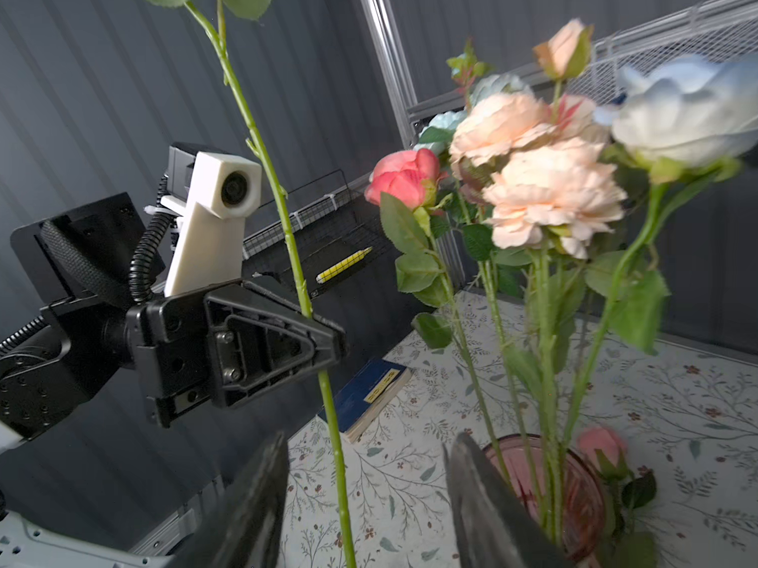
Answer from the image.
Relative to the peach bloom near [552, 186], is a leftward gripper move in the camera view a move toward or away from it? Away from.
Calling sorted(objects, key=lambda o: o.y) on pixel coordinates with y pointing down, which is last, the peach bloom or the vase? The vase.
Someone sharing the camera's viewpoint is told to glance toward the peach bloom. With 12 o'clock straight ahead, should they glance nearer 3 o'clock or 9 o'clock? 3 o'clock.
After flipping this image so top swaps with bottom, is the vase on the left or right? Right.
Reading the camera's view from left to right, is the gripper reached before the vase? Yes.
